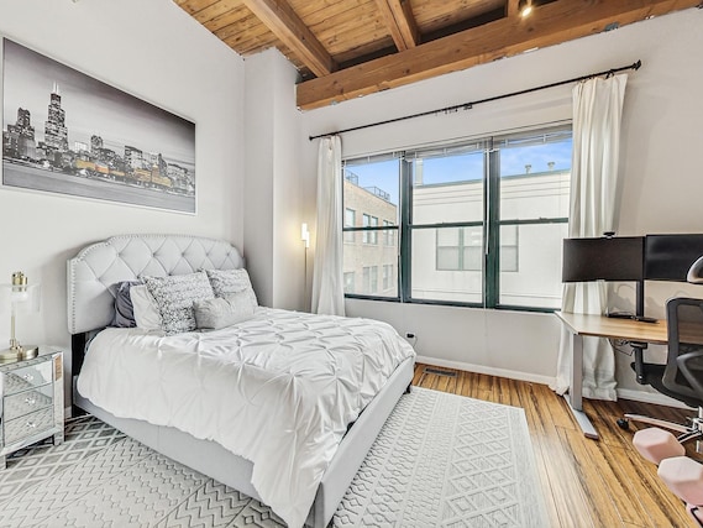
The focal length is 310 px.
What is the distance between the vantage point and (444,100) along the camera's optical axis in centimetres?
328

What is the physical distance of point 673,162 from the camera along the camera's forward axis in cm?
251

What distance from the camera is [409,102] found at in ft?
11.3

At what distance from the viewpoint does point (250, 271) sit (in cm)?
362

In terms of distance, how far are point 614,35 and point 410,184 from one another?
6.73 feet

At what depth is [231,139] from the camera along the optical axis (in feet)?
11.4

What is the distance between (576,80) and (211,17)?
136 inches

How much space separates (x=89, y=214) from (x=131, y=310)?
0.81 m

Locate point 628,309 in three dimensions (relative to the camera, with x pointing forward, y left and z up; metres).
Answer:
(2.69, -2.36, -0.39)

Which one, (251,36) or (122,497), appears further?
(251,36)

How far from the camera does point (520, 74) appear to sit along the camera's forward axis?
2949 millimetres

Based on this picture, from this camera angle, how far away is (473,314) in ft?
10.6

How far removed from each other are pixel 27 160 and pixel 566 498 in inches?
146

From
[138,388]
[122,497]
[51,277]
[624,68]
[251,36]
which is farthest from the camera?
[251,36]

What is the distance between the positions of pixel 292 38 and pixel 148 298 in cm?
275

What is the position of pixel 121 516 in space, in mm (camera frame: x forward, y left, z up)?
(1373, 1058, -1156)

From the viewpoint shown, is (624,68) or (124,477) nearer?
(124,477)

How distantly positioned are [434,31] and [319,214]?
2302 mm

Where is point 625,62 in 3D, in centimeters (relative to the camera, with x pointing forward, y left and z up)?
(261, -228, 168)

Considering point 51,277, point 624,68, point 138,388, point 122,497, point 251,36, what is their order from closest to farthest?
point 122,497
point 138,388
point 51,277
point 624,68
point 251,36

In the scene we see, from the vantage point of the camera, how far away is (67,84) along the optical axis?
2.12m

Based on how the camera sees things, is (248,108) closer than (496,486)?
No

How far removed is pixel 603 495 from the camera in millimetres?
1599
